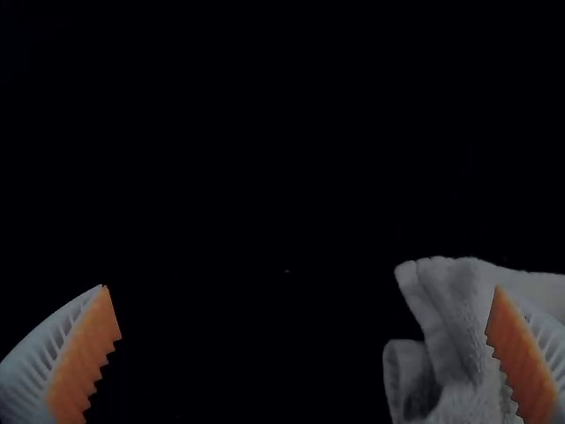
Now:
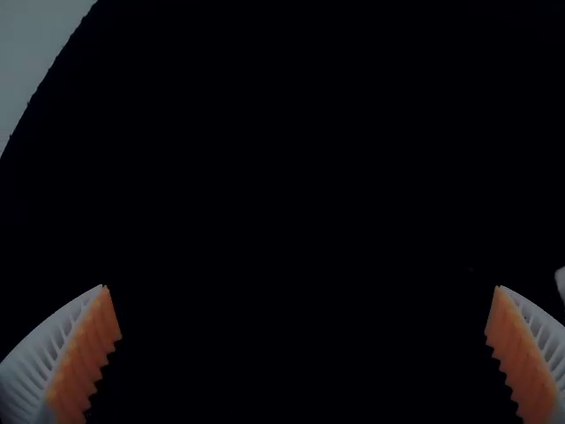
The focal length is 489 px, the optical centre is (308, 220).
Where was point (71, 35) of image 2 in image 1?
out of view
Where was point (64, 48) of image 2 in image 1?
out of view
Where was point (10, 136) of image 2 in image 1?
out of view
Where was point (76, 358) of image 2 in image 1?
on the gripper
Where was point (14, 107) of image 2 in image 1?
out of view
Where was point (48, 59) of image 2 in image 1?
out of view
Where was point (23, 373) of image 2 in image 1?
on the gripper
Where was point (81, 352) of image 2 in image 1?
on the gripper
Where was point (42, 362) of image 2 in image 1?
on the gripper
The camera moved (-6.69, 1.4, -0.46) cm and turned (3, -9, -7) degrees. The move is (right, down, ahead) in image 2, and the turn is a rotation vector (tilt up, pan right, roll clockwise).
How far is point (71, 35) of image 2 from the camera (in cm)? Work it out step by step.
In image 1: out of view, so can't triangulate
Depth ~ 38.1 cm
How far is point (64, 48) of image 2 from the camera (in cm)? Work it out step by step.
In image 1: out of view, so can't triangulate
Depth ~ 36.1 cm
